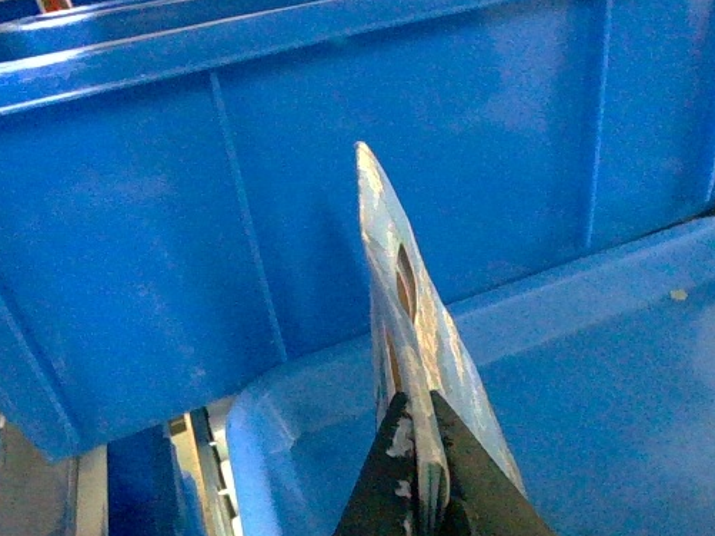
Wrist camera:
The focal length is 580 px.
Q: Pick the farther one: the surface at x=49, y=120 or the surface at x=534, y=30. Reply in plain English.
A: That's the surface at x=534, y=30.
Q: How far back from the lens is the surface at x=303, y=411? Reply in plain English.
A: Close to 28.6 cm.
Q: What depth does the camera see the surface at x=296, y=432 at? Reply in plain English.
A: Roughly 28.3 cm.
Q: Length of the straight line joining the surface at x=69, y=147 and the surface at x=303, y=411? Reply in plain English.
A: Roughly 15.8 cm in a straight line.
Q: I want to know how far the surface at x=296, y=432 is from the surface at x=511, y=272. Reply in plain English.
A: They're about 15.0 cm apart.
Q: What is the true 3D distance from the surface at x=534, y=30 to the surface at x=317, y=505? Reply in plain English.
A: They're about 23.8 cm apart.
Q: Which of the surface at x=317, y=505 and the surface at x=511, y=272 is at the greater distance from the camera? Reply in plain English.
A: The surface at x=511, y=272 lies farther out.
